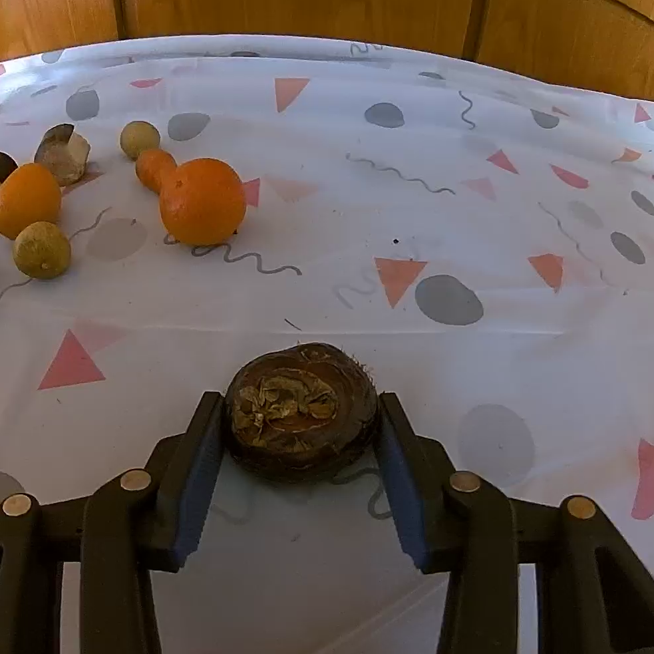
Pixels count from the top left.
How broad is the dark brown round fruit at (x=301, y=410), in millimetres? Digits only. 43
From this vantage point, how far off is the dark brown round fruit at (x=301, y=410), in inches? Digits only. 4.0
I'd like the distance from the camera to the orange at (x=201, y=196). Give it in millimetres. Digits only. 161
